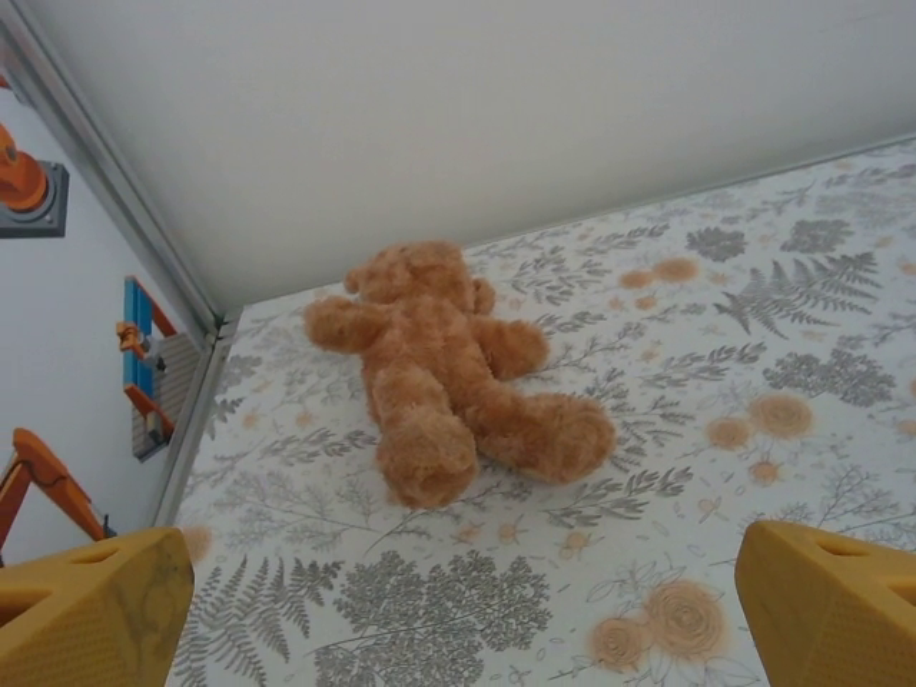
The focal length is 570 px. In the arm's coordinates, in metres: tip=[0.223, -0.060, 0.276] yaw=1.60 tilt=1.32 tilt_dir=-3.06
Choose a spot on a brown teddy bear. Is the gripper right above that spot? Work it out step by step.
Brown teddy bear: pixel (445, 372)
Going straight down, the gripper lands: below the image
Offset right in the image: about -0.054 m
Offset up in the image: about 0.267 m
Image right, in the arm's axes = (cos(yaw), sin(yaw)) = (cos(1.60), sin(1.60)) = (-0.029, 1.000)
Image up, in the arm's axes = (-sin(yaw), cos(yaw)) = (-1.000, -0.029)
Move = offset right * image right + offset up * image up = -0.054 * (-0.029, 1.000) + 0.267 * (-1.000, -0.029) = (-0.265, -0.062) m
Goal = tip + move = (0.223, -0.060) + (-0.265, -0.062) = (-0.042, -0.122) m
Distance to move = sqrt((-0.265)^2 + (-0.062)^2) = 0.272 m
Lined up (within 0.02 m)? 0.272 >= 0.02, so no
